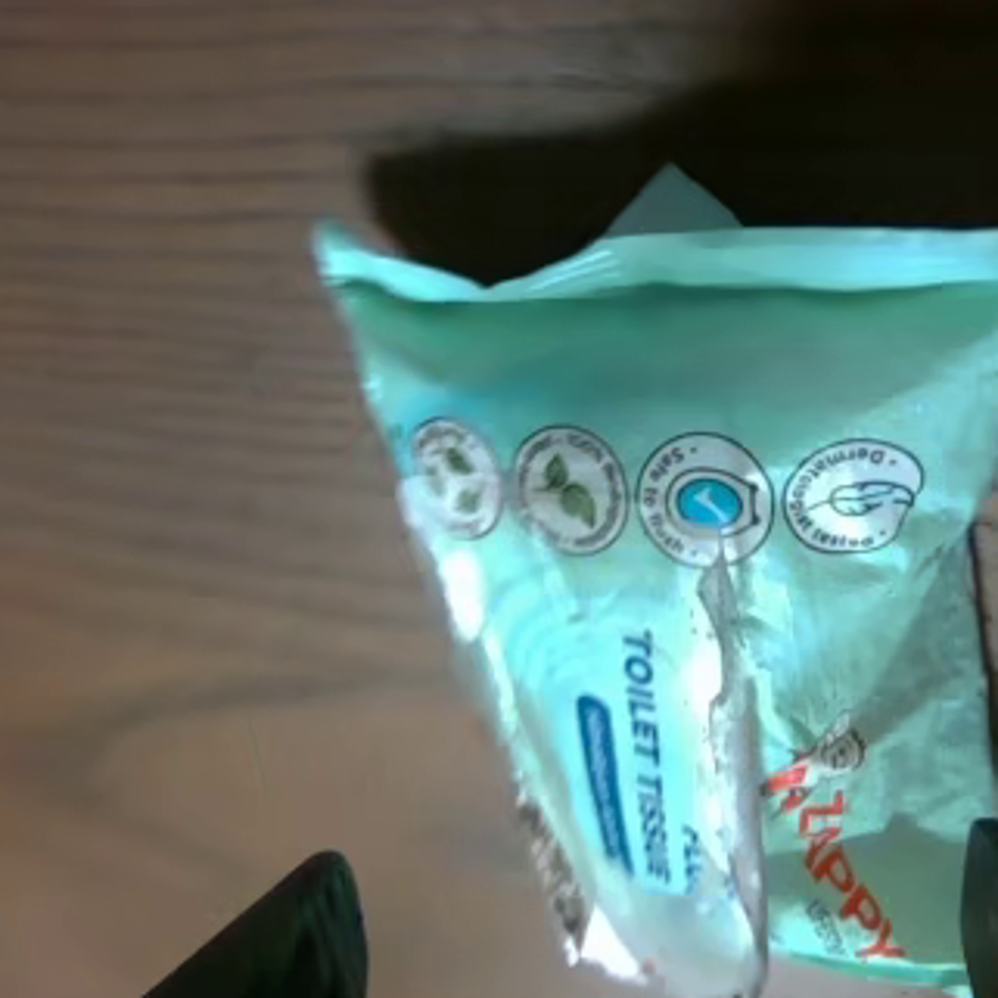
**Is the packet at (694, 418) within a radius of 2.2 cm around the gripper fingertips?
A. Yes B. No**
B. No

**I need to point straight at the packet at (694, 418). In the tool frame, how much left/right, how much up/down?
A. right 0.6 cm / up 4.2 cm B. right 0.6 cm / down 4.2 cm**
A. right 0.6 cm / up 4.2 cm

